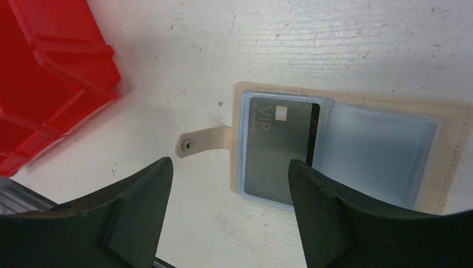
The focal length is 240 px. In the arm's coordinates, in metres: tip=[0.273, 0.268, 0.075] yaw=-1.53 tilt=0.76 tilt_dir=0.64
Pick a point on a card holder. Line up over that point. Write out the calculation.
Card holder: pixel (439, 116)
Going straight down, the gripper lands at: (263, 140)
Offset right in the picture ~ 0.112 m
Offset up in the picture ~ 0.028 m
Picture right, in the arm's axes = (cos(yaw), sin(yaw)) = (cos(-1.53), sin(-1.53)) = (0.041, -0.999)
Picture up, in the arm's axes = (-sin(yaw), cos(yaw)) = (0.999, 0.041)
Move = offset right * picture right + offset up * picture up = 0.112 * (0.041, -0.999) + 0.028 * (0.999, 0.041) = (0.033, -0.111) m
New position = tip + move = (0.273, 0.268) + (0.033, -0.111) = (0.306, 0.157) m
Distance to move = sqrt(0.033**2 + (-0.111)**2) = 0.116 m
Already lined up (within 0.02 m)? 0.116 >= 0.02, so no
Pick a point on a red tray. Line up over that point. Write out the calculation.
Red tray: pixel (59, 75)
Going straight down, the gripper lands at: (263, 140)
Offset right in the picture ~ -0.175 m
Offset up in the picture ~ 0.050 m
Picture right, in the arm's axes = (cos(yaw), sin(yaw)) = (cos(-1.53), sin(-1.53)) = (0.041, -0.999)
Picture up, in the arm's axes = (-sin(yaw), cos(yaw)) = (0.999, 0.041)
Move = offset right * picture right + offset up * picture up = -0.175 * (0.041, -0.999) + 0.050 * (0.999, 0.041) = (0.043, 0.177) m
New position = tip + move = (0.273, 0.268) + (0.043, 0.177) = (0.316, 0.445) m
Distance to move = sqrt(0.043**2 + 0.177**2) = 0.182 m
Already lined up (within 0.02 m)? 0.182 >= 0.02, so no
